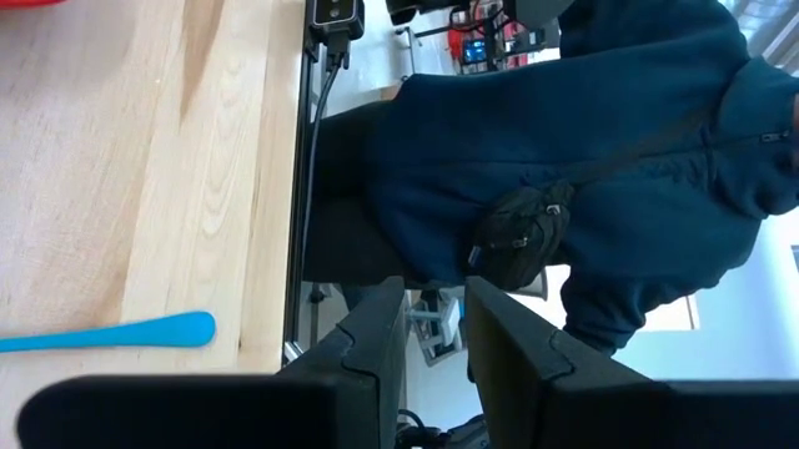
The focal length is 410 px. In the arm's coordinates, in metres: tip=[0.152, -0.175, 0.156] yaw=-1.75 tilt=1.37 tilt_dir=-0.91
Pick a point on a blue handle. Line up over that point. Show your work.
Blue handle: pixel (184, 329)
Spot straight below the gripper: (3, 337)
Gap right in the image ≈ 0.083 m
Gap up in the image ≈ 0.020 m
Image right, in the arm's axes = (cos(yaw), sin(yaw)) = (cos(-1.75), sin(-1.75)) = (-0.178, -0.984)
Image up, in the arm's axes = (-sin(yaw), cos(yaw)) = (0.984, -0.178)
Move = gap right · image right + gap up · image up = 0.083 · (-0.178, -0.984) + 0.020 · (0.984, -0.178) = (0.005, -0.085) m
Target = tip + move = (0.152, -0.175) + (0.005, -0.085) = (0.157, -0.260) m
Distance to move = √(0.005² + (-0.085)²) = 0.085 m
Lined up already (within 0.02 m)? 0.085 ≥ 0.02, so no
